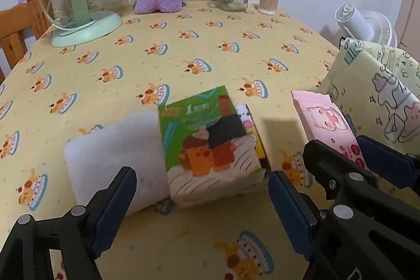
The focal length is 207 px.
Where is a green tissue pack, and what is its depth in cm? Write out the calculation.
Position in the image: (210, 145)
Endpoints: (164, 157), (248, 135)
Apparent span = √((248 − 164)² + (157 − 135)²) = 87 px
Real span ≈ 5.1 cm
Distance = focal length × real span ÷ apparent span = 207 × 5.1 ÷ 87 = 12.1 cm
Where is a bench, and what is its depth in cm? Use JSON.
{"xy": [165, 266], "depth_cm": 10.4}
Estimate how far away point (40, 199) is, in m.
0.124
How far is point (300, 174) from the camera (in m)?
0.158
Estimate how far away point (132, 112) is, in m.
0.204
